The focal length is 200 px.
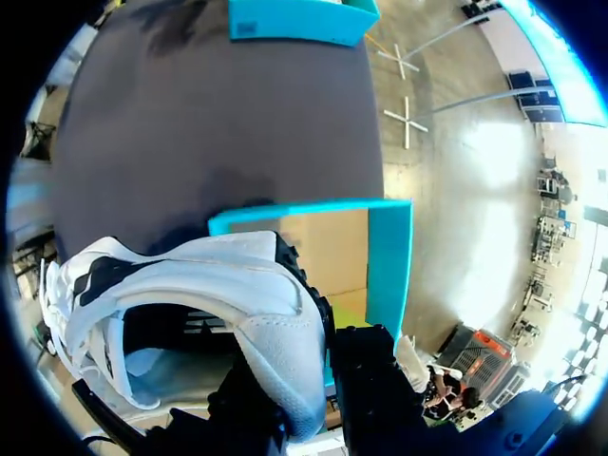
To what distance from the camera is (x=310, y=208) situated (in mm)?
251

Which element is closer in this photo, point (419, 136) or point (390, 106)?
point (390, 106)

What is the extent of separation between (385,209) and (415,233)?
1345 mm

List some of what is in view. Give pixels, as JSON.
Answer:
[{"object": "white shoe", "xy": [237, 286]}]

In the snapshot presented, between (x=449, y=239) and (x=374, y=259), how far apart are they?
175.5 cm

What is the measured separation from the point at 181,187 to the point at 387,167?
4.328 ft

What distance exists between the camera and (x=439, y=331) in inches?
80.63

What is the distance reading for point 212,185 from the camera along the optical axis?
0.330 metres

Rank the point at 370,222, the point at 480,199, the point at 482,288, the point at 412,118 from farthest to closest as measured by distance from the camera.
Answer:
the point at 482,288 > the point at 480,199 > the point at 412,118 > the point at 370,222

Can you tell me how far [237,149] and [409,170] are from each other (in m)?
1.410

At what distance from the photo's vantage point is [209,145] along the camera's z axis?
31.1 centimetres

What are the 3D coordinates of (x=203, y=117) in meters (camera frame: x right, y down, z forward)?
(-0.220, -0.225, 0.293)

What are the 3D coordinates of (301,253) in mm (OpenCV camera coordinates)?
(-32, 39, 403)

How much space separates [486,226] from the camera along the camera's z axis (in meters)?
1.952

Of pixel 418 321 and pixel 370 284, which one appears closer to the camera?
pixel 370 284

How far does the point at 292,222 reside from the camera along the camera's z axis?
38.4cm

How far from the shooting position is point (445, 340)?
219.8cm

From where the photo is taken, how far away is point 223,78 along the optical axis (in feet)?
0.926
